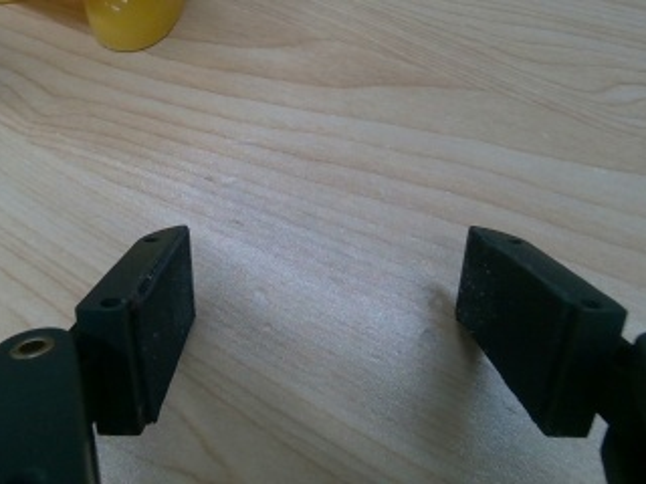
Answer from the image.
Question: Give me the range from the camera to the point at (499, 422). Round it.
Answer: approximately 0.10 m

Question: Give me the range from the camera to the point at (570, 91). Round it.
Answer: approximately 0.15 m

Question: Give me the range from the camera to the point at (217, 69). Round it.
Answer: approximately 0.15 m

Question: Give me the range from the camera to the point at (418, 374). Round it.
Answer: approximately 0.10 m

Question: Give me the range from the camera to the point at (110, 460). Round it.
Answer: approximately 0.09 m

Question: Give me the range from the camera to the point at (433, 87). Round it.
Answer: approximately 0.15 m

